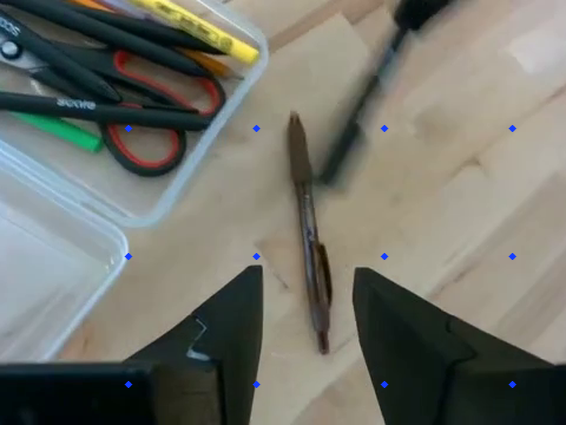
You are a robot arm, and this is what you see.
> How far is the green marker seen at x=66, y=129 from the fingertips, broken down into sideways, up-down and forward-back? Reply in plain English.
To get to the green marker seen at x=66, y=129: 12.2 centimetres to the left, 3.0 centimetres up and 11.0 centimetres forward.
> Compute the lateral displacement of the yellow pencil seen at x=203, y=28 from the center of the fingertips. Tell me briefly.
It's 4.9 centimetres to the left.
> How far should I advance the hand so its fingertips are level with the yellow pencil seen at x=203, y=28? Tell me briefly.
It's 13.2 centimetres.
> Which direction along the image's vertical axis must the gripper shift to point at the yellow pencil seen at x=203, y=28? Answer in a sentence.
Head up to aim at the yellow pencil seen at x=203, y=28.
